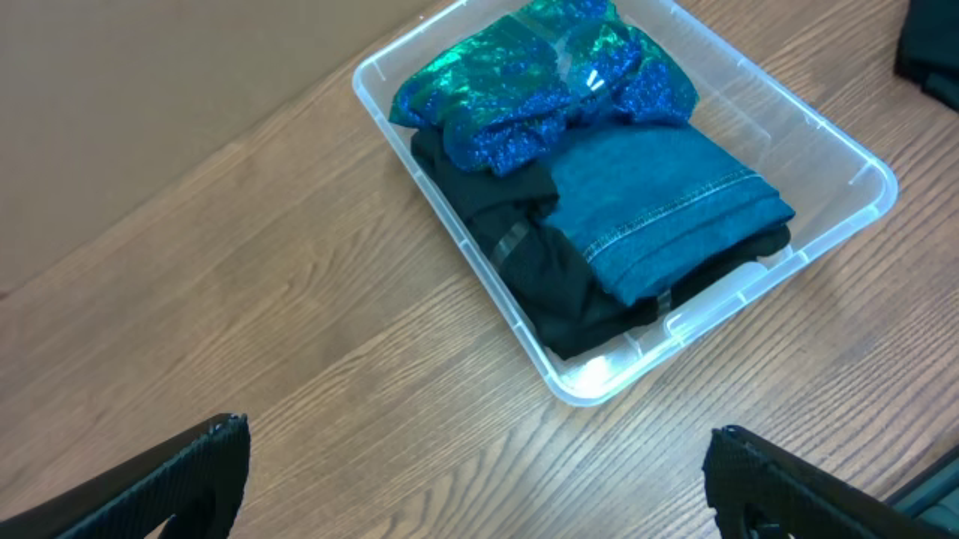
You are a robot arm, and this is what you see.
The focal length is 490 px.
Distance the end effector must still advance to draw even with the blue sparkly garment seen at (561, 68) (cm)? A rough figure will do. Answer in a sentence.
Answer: Only counting the approach direction, the blue sparkly garment seen at (561, 68) is forward of the fingertip plane by 37 centimetres.
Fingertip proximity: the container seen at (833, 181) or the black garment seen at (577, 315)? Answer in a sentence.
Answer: Of the two candidates, the container and the black garment seen at (577, 315), the one nearest the TCP is the black garment.
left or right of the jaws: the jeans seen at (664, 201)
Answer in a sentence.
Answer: Measured against the claw, the jeans seen at (664, 201) lie right.
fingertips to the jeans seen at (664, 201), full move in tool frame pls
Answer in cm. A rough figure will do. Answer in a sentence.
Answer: Move the gripper 15 centimetres right, 5 centimetres down and 31 centimetres forward.
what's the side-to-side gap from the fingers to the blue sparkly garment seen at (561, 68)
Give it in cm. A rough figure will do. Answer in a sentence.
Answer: To be in line with the blue sparkly garment seen at (561, 68), the fingertips should slide 7 centimetres right.
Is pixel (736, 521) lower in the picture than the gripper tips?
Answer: Yes.
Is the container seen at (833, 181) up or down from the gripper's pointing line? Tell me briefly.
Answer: You'd move down.
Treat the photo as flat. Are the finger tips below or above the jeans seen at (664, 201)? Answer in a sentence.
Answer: The finger tips appear below the jeans seen at (664, 201) in the photo.
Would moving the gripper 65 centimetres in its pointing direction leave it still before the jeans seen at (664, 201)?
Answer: no
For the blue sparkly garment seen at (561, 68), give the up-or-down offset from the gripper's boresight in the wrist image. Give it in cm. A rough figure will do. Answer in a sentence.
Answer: The gripper-frame vertical offset from the gripper line to the blue sparkly garment seen at (561, 68) comes out to 5 centimetres up.
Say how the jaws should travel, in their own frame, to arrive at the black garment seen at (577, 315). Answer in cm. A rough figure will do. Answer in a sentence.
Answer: Move the gripper 8 centimetres right, 13 centimetres down and 27 centimetres forward.
